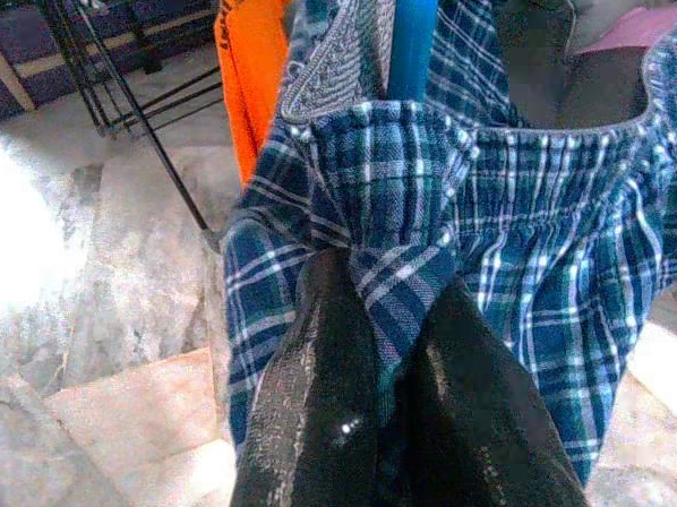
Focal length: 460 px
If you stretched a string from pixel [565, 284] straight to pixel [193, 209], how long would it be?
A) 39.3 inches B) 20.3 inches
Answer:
A) 39.3 inches
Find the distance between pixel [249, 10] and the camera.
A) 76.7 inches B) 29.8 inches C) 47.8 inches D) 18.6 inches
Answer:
D) 18.6 inches
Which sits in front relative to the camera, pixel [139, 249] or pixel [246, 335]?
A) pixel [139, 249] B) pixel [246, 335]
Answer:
B) pixel [246, 335]
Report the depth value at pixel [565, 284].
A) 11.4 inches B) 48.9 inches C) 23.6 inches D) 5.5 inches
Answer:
D) 5.5 inches
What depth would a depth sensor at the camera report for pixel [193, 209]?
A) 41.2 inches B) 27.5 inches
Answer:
A) 41.2 inches
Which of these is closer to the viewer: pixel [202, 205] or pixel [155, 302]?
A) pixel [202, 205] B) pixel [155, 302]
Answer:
B) pixel [155, 302]
